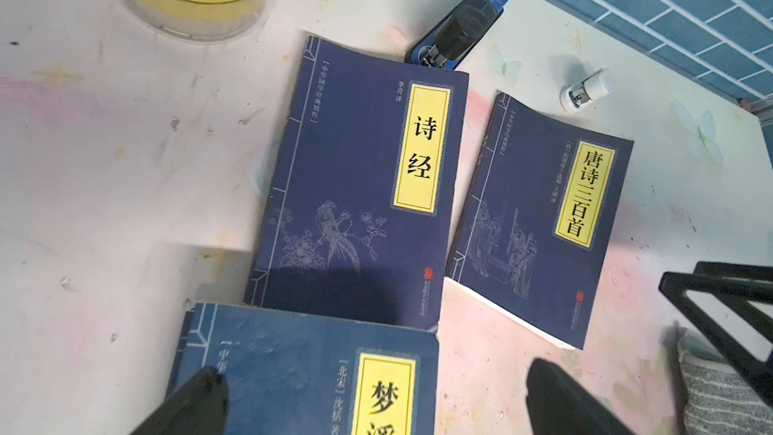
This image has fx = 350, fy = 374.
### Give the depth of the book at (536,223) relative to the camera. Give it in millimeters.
306 mm from the camera.

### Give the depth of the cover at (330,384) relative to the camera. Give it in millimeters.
176 mm from the camera.

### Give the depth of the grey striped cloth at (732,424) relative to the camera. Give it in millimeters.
306 mm from the camera.

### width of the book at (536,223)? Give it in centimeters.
Approximately 13.2 cm.

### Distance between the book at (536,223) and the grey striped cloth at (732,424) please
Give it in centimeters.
I get 24.1 cm.

